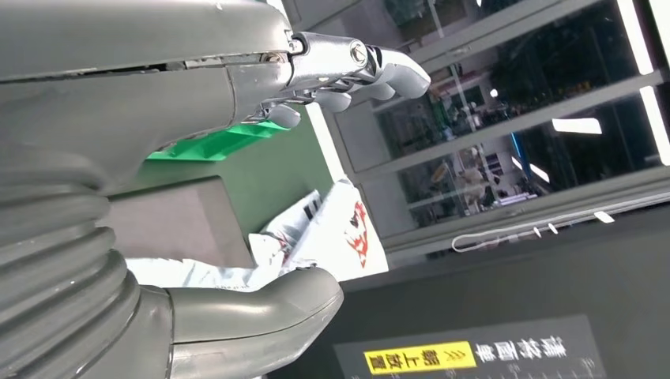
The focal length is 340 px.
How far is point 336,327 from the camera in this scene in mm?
303

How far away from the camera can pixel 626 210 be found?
2.039m

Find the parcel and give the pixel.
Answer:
(340,236)
